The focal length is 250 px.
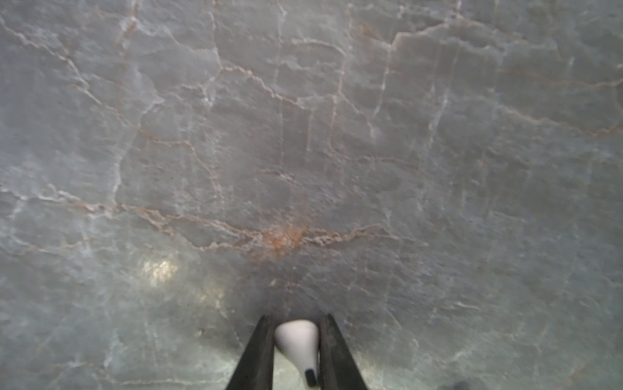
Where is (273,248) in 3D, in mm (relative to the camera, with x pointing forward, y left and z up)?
(94, 14, -18)

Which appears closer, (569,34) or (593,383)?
(569,34)

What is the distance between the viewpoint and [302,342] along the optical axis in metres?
0.094

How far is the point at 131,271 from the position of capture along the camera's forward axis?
0.092m

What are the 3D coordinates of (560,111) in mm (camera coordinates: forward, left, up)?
(92, -85, 27)

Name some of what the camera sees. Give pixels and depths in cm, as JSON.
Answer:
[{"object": "white earbud", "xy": [298, 345], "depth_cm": 9.4}]

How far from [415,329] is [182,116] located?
11.3 cm

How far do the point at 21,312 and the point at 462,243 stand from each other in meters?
0.168

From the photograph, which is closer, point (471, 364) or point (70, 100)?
point (70, 100)

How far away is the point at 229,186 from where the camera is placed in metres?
0.089

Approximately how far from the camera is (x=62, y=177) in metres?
0.085

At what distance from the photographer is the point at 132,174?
87 mm

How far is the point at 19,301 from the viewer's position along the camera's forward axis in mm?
91

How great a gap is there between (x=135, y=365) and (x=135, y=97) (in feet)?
0.315

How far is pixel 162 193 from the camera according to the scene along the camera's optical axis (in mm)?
88

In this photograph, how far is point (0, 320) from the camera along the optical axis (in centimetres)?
9.2

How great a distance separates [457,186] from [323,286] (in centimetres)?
5.9
